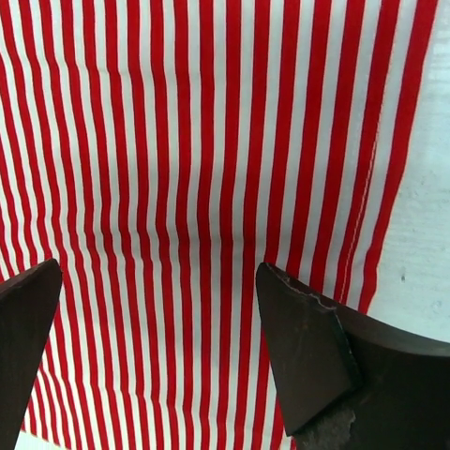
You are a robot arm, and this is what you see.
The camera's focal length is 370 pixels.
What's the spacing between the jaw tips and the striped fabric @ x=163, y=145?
The fingertips are 52mm from the striped fabric @ x=163, y=145.
